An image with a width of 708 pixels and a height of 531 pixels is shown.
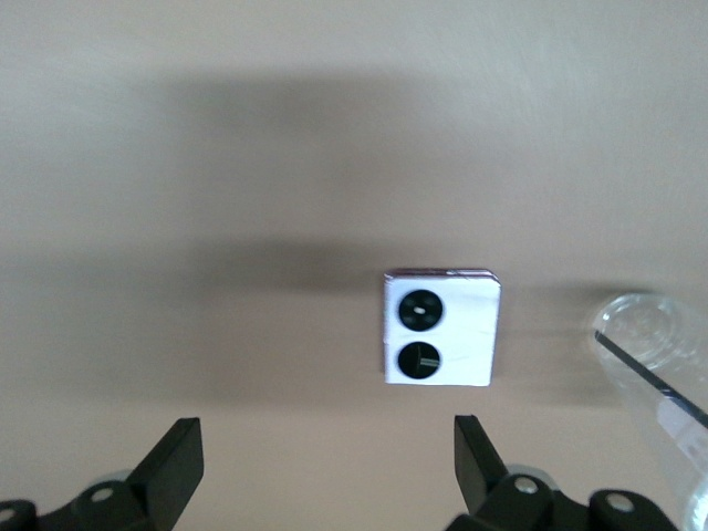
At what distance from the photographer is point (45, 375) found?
35.4 centimetres

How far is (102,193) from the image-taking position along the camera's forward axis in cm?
28.9

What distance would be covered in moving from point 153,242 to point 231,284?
62mm

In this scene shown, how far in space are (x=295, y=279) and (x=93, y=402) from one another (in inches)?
8.58

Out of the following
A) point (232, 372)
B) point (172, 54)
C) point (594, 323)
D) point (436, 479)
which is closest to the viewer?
point (172, 54)

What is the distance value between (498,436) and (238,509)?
24.6cm

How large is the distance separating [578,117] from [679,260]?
0.380ft

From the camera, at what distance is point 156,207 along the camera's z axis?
28.9 cm

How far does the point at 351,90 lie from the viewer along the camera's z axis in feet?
0.82

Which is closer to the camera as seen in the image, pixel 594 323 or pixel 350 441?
pixel 594 323

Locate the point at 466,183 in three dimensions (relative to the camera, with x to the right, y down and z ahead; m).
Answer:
(0.068, -0.052, 0.265)

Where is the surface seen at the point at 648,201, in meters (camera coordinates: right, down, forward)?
(0.178, -0.040, 0.258)

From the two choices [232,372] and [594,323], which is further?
[232,372]

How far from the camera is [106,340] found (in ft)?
1.10

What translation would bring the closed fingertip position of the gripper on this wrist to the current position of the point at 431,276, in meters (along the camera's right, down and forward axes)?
(0.061, -0.054, 0.119)

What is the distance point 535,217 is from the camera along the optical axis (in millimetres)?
269

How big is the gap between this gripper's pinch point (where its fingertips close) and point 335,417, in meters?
0.19

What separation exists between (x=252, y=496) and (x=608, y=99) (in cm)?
41.0

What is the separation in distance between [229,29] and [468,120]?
0.15 meters

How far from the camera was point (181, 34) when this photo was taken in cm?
24.8

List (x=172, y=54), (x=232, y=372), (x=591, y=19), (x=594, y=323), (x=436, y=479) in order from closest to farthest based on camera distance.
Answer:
(x=591, y=19) → (x=172, y=54) → (x=594, y=323) → (x=232, y=372) → (x=436, y=479)

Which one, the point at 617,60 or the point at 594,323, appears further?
the point at 594,323

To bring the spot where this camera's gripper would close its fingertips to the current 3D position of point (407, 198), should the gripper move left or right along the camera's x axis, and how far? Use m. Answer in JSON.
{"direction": "right", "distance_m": 0.043}

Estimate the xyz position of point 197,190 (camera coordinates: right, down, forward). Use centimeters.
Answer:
(-10.5, -5.1, 28.2)

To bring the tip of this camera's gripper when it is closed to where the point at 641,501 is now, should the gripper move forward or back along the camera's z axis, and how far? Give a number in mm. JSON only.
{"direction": "back", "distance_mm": 70}

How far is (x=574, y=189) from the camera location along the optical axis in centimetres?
26.0

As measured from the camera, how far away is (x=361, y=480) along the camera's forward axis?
36.6 cm
